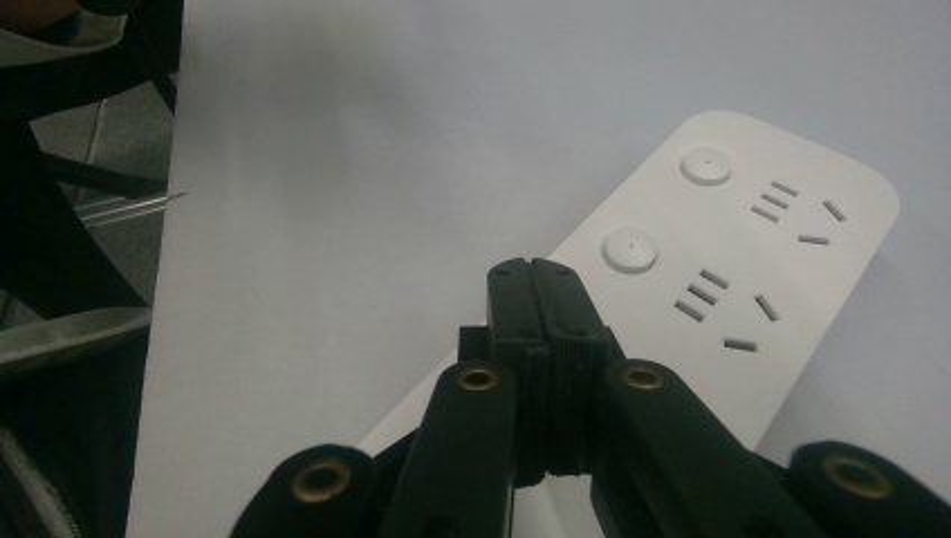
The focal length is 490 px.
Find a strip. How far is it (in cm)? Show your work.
Location: (772, 256)
Opposite edges: (635, 173), (830, 324)
Apparent size = √((830 - 635)² + (324 - 173)²) = 247 px
Real size ≈ 6.8 cm
Depth = focal length · real size / apparent size = 490 · 6.8 / 247 = 13.5 cm
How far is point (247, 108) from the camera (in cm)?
24.5
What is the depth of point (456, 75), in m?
0.248
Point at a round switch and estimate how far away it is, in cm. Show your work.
Location: (629, 249)
Opposite edges: (604, 251), (656, 251)
Apparent size = 656 - 604 = 52 px
Real size ≈ 1.4 cm
Depth = focal length · real size / apparent size = 490 · 1.4 / 52 = 13.2 cm
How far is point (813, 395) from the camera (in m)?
0.144
